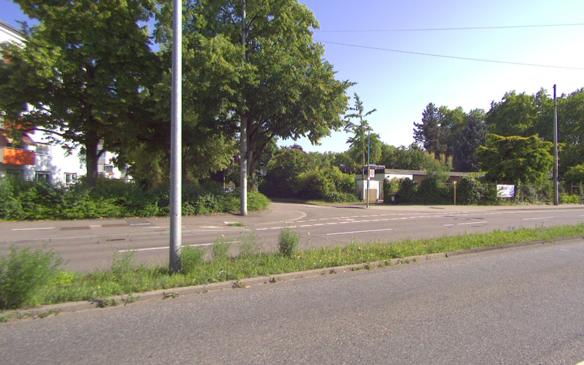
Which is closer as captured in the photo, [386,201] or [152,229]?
[152,229]

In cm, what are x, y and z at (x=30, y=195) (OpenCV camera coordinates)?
(-1054, 49, 1439)

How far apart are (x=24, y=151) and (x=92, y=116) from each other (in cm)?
1910

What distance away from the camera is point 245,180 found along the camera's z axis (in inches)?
785

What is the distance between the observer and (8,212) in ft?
46.2

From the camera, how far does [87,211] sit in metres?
15.0

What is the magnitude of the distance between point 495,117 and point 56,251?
82.7m

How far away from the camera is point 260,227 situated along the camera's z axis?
13.5m

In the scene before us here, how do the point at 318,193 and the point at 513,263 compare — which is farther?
the point at 318,193

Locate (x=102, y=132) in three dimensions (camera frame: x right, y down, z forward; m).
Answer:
(-11.12, -2.81, 20.84)

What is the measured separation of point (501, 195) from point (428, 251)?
2673cm

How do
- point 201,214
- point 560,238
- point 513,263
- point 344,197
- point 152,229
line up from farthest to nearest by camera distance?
point 344,197 > point 201,214 > point 152,229 > point 560,238 > point 513,263

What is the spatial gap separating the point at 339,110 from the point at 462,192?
1634 cm

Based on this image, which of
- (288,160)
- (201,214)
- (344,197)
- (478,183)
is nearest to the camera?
(201,214)

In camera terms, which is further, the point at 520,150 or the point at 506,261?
the point at 520,150

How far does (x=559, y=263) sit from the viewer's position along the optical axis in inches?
254

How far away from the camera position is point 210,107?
1559cm

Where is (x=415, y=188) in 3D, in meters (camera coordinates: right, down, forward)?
(11.02, 0.54, 30.79)

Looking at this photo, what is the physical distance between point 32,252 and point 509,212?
2125 centimetres

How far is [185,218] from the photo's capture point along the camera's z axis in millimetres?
15348

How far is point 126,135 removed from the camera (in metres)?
18.0

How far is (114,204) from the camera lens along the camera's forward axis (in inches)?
628

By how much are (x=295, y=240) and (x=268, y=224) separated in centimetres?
828
